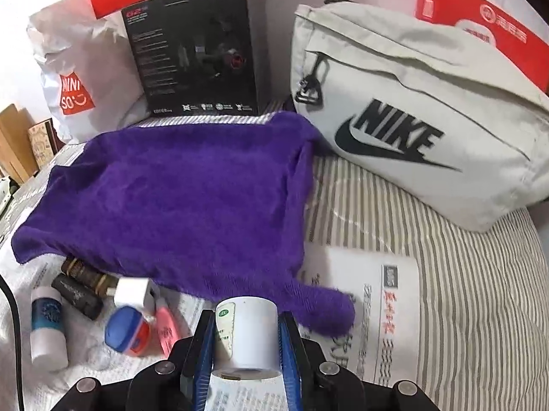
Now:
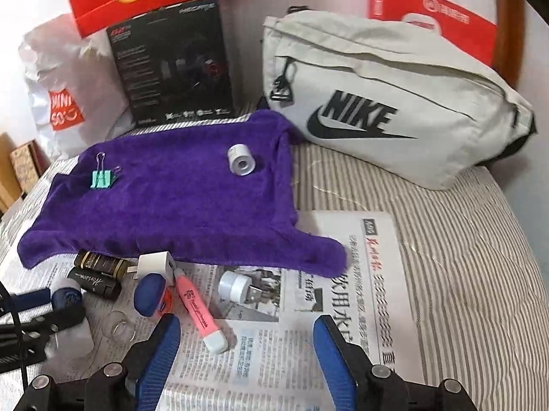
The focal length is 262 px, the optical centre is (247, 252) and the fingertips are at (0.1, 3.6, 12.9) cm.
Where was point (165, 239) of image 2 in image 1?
[148, 264]
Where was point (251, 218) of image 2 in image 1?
[253, 245]
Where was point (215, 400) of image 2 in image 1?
out of view
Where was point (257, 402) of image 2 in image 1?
out of view
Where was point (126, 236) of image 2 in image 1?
[109, 252]
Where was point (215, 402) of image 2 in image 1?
out of view
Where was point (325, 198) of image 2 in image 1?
[344, 230]
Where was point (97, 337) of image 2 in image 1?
[72, 355]
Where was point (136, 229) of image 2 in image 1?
[118, 247]
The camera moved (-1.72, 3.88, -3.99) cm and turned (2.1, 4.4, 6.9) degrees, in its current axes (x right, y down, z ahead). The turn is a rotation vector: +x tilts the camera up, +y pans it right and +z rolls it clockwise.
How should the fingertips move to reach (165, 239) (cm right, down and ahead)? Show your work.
Match in image 1: (148, 264)
Lens distortion: small
Corrected for the turn = (148, 264) rotated by (-2.1, -4.4, -6.9) degrees = (127, 288)
Disparity in y = 288 - 239 = 49 px
Pixels from centre = 288 - 252 = 36 px
Depth = (focal length * move down - pixels from centre * move ahead) / disparity = (262 * 3.88 - 36 * (-3.99)) / 49 = (1016.56 - (-143.64)) / 49 = 1160.2 / 49 = 23.7 cm
Right of the camera: about -7.7 cm
Down from the camera: about -1.2 cm
Offset = (right, down, depth) - fingertips = (-7.7, -1.2, 23.7) - (0.1, 3.6, 12.9) = (-7.8, -4.8, 10.8) cm
Between the fingers? no
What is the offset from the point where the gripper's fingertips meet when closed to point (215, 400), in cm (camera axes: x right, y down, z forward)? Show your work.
Match in image 1: out of view, so can't triangulate
Depth by eye: about 16.1 cm
Right of the camera: about -2.2 cm
Down from the camera: about 10.3 cm
Offset = (right, down, depth) - fingertips = (-2.2, 10.3, 16.1) - (0.1, 3.6, 12.9) = (-2.3, 6.7, 3.2) cm
Between the fingers? no
